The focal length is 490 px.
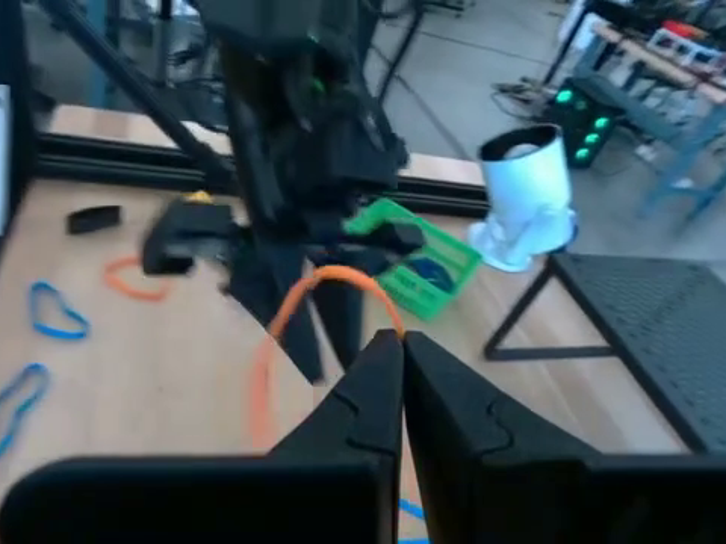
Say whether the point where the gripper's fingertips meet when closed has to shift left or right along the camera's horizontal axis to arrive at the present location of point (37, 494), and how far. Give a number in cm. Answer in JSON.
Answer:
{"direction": "left", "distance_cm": 3.3}

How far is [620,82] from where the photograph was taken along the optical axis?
3.653 meters

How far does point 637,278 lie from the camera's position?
0.481 m

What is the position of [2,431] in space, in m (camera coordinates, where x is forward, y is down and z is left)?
(0.352, 0.115, 0.261)

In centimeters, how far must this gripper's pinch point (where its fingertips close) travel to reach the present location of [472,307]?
53.0

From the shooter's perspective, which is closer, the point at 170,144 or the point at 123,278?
the point at 123,278

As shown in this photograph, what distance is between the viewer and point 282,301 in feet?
0.902

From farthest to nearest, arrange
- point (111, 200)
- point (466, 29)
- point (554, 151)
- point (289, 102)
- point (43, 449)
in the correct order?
point (466, 29), point (554, 151), point (111, 200), point (43, 449), point (289, 102)

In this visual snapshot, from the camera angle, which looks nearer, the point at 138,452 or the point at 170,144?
the point at 138,452

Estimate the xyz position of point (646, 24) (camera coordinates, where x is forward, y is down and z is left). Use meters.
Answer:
(3.338, -1.692, -1.939)

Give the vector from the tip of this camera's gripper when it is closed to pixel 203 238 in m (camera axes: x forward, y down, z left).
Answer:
(0.131, -0.035, 0.088)

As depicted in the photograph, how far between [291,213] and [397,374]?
0.686 feet

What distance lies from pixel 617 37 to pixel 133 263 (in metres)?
3.742

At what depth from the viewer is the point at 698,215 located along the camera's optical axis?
3.515 meters

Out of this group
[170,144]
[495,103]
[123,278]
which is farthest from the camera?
[495,103]

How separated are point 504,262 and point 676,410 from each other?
36.8 centimetres

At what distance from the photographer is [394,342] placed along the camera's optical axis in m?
0.099

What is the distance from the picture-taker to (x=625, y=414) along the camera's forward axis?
1.833 ft

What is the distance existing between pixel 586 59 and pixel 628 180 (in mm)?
969

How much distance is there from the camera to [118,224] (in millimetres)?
544

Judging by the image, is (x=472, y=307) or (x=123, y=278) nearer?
(x=123, y=278)

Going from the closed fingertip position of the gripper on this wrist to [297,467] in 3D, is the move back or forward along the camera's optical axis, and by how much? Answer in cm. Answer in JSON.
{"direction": "back", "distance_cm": 7.5}

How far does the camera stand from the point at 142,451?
0.371m

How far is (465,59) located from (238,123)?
4831 mm

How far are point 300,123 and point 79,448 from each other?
0.946 feet

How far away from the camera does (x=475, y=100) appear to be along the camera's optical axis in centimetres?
379.1

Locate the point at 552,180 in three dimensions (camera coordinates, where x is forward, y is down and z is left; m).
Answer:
(0.627, -0.117, -0.242)
